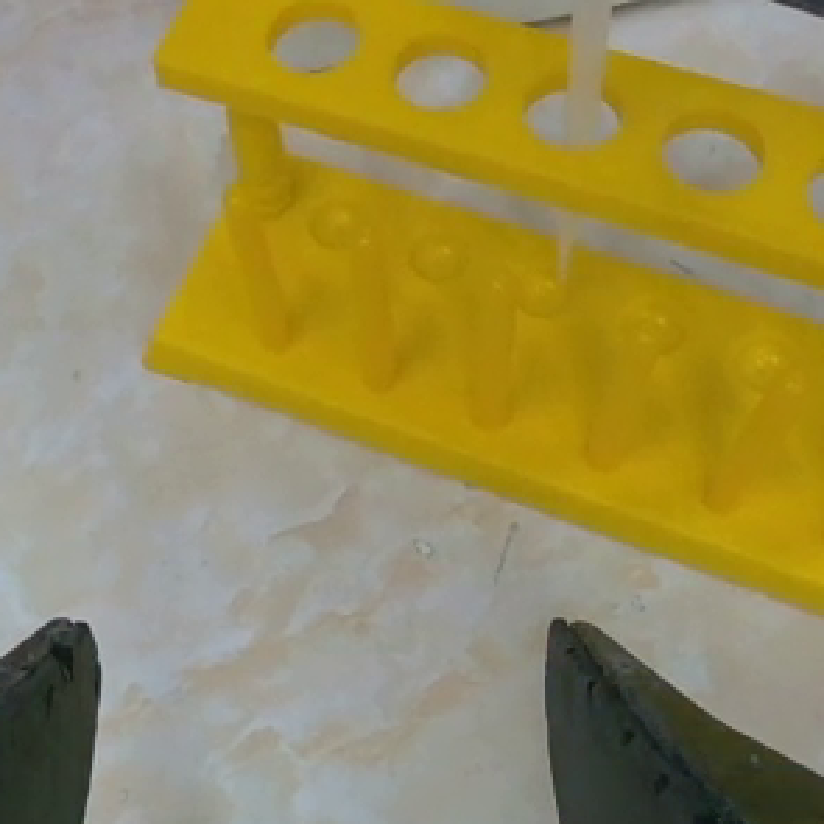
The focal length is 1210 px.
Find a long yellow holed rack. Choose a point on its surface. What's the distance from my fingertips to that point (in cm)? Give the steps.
Where the fingertips would meet: pixel (318, 654), depth ~ 14.9 cm
Long yellow holed rack: pixel (747, 439), depth ~ 31.1 cm
Forward = object depth - fingertip depth = 31.1 - 14.9 = 16.2 cm
Right of the fingertips ~ 11.1 cm
Down from the fingertips ~ -3.4 cm
Straight-line distance = sqrt(forward**2 + right**2 + down**2) = sqrt(16.2**2 + 11.1**2 + (-3.4)**2) = 19.9 cm
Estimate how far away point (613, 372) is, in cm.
32.8
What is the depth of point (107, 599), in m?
0.332
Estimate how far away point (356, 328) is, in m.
0.340
